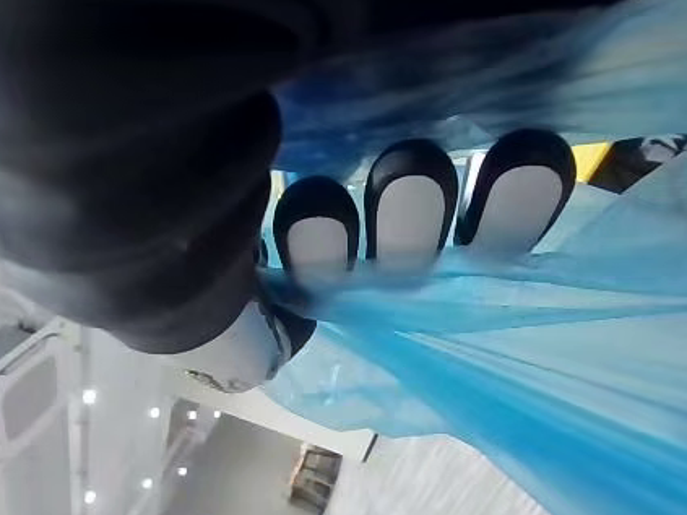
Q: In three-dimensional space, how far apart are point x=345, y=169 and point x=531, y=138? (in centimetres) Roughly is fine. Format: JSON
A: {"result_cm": 3}
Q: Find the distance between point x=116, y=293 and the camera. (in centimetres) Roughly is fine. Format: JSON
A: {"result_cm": 5}
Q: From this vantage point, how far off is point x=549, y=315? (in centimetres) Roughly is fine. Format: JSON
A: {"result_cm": 10}
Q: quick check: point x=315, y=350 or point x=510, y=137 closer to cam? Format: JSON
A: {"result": "point x=510, y=137"}
